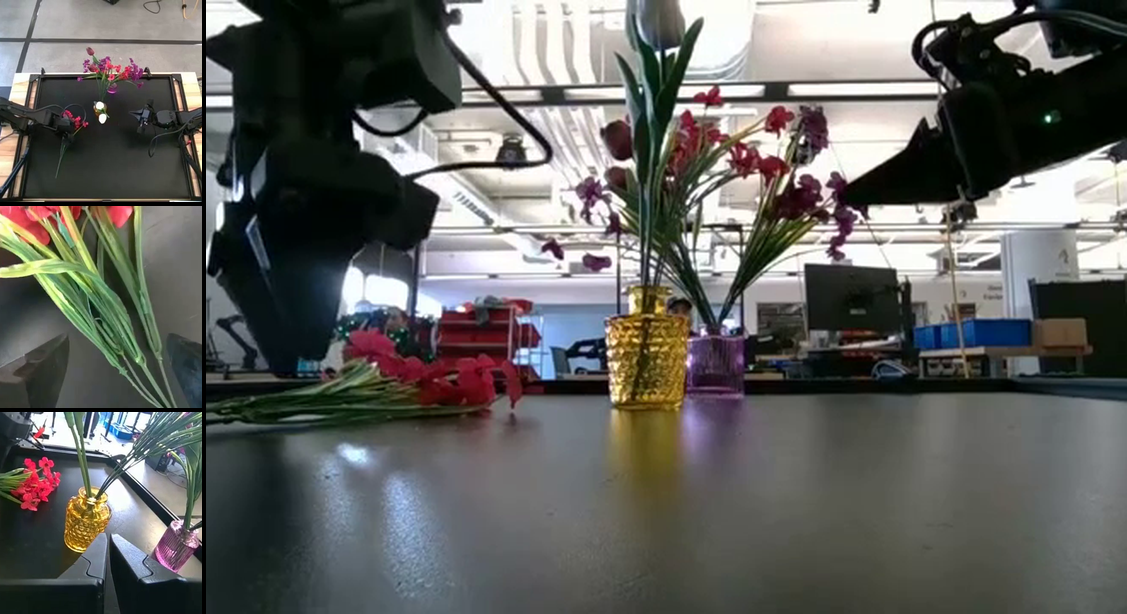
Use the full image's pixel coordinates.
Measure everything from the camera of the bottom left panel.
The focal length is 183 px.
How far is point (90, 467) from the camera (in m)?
0.626
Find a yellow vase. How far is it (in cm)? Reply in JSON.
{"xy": [86, 521], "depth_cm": 26.9}
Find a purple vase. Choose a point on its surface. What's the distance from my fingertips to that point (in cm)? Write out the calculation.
Where the fingertips would meet: pixel (111, 542), depth ≈ 10.9 cm
Purple vase: pixel (175, 545), depth ≈ 30.6 cm
Forward = object depth - fingertip depth = 30.6 - 10.9 = 19.7 cm
Right of the fingertips ≈ 12.6 cm
Down from the fingertips ≈ 4.0 cm
Total distance = sqrt(forward^2 + right^2 + down^2) = sqrt(19.7^2 + 12.6^2 + 4.0^2) = 23.7 cm
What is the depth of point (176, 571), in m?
0.322
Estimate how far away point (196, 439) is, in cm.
20.6
